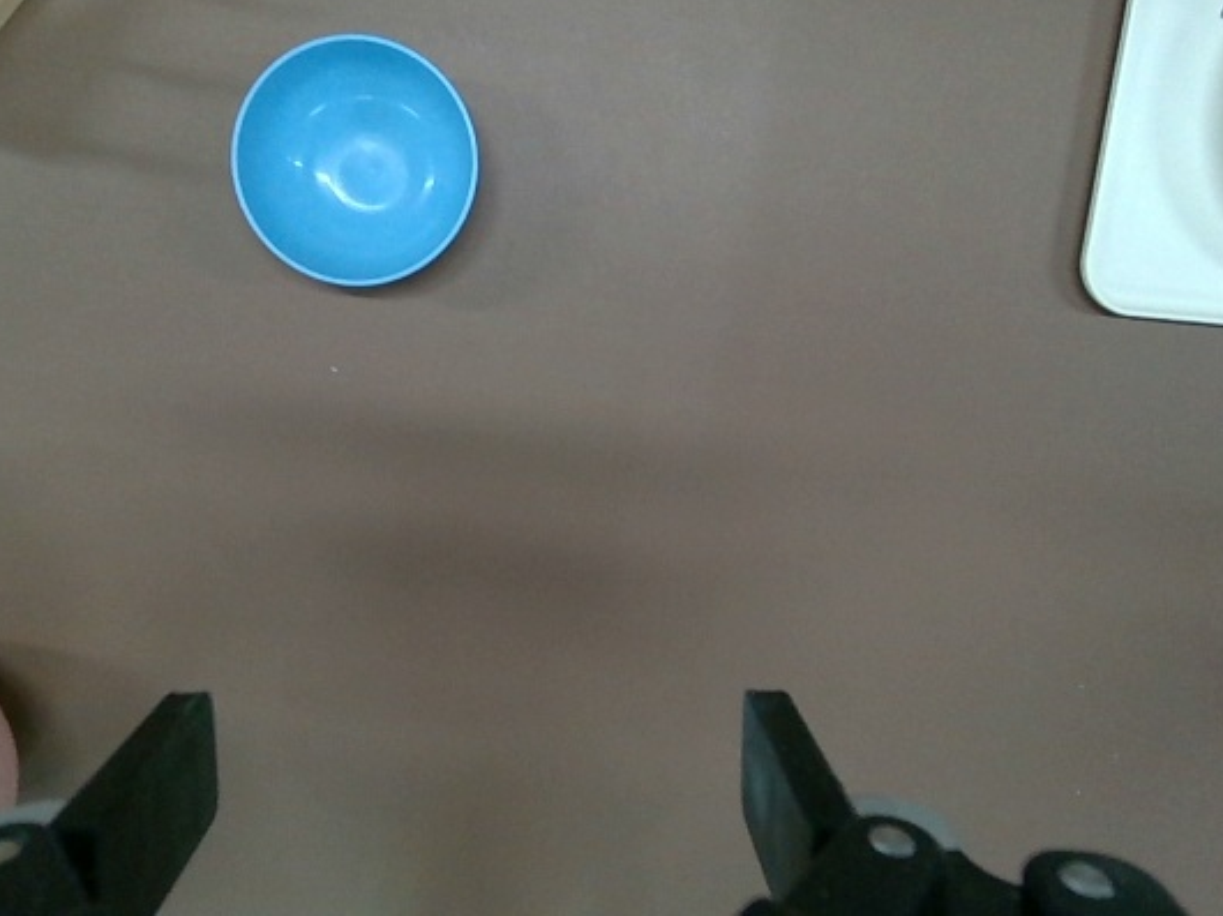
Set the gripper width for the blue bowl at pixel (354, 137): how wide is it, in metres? For the blue bowl at pixel (354, 137), the width is 0.133 metres.
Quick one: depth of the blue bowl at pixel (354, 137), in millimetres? From the viewpoint of this photo, the blue bowl at pixel (354, 137) is 520 millimetres away.
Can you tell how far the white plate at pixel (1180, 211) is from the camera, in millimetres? Seen from the camera, the white plate at pixel (1180, 211) lies at a depth of 541 millimetres.
